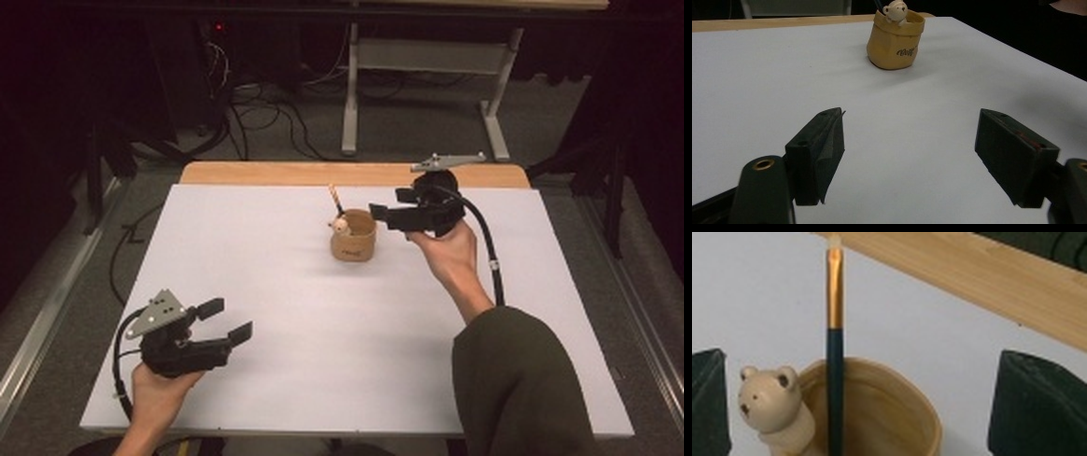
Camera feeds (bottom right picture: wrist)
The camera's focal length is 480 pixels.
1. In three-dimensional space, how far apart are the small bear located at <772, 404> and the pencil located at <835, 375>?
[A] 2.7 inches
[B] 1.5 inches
[B] 1.5 inches
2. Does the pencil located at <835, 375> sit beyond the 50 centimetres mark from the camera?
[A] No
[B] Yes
[A] No
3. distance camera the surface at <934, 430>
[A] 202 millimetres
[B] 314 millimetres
[A] 202 millimetres
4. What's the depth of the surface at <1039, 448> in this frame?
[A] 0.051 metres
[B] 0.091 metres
[B] 0.091 metres
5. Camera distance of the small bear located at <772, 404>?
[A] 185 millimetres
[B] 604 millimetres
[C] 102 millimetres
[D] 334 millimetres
[A] 185 millimetres
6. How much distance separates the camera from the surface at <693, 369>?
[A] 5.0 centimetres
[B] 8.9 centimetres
[B] 8.9 centimetres
